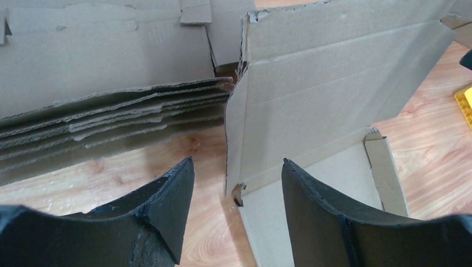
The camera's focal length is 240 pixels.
Q: Please find the distance between the paper box at (339, 57) and the gripper's fingertips. (in centimeters)
A: 10.8 centimeters.
